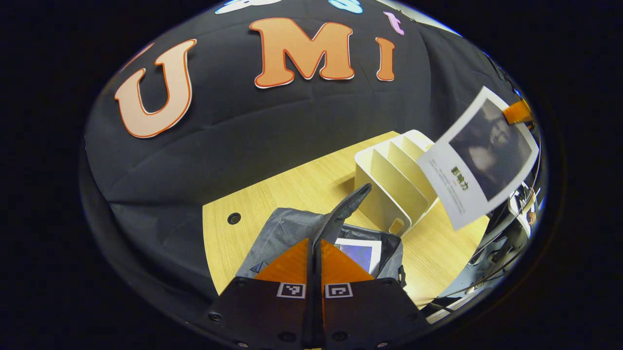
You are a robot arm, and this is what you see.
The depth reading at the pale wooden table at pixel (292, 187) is 0.618m.
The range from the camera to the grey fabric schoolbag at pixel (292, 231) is 0.427m.
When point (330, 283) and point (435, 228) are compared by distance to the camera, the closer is point (330, 283).
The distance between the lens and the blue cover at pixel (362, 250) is 0.348m.
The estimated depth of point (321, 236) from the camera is 0.137m.
